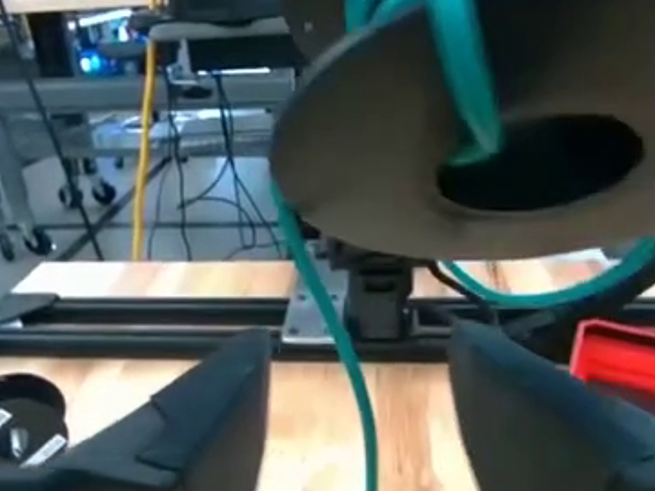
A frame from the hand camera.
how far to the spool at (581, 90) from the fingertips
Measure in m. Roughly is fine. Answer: It's 0.06 metres.
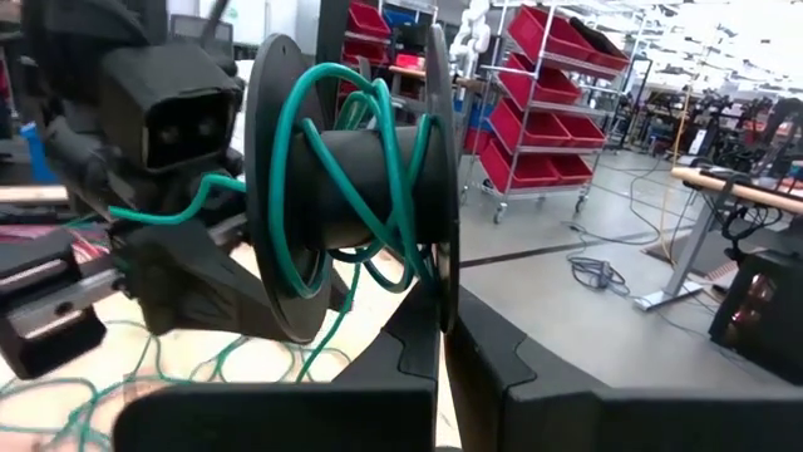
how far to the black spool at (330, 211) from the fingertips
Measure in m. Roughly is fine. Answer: It's 0.04 metres.
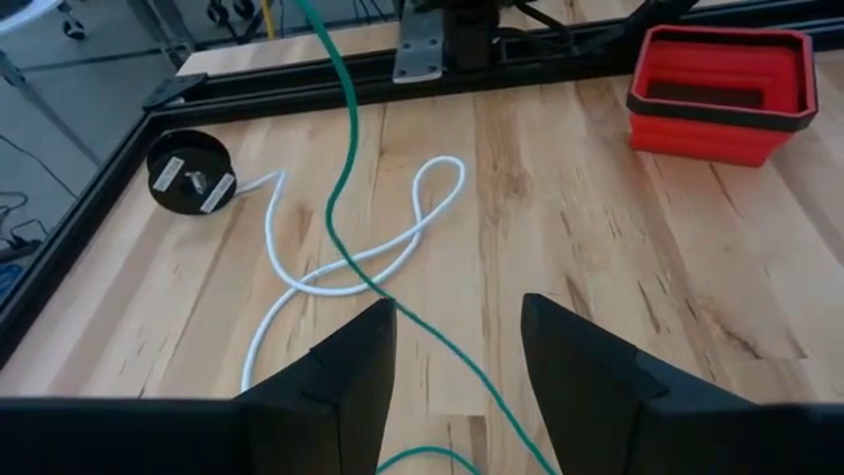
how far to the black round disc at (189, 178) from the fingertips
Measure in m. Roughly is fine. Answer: It's 0.33 metres.
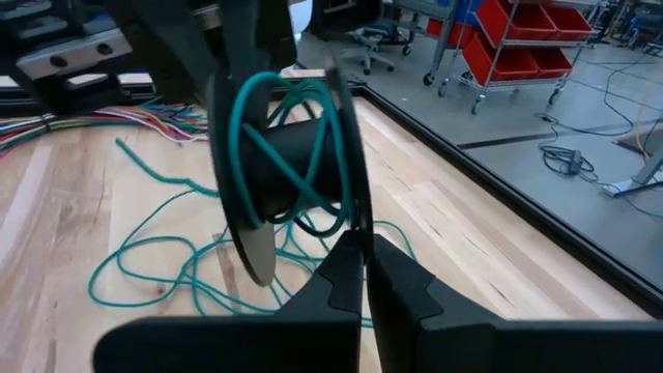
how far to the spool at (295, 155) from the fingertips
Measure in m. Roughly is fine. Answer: It's 0.04 metres.
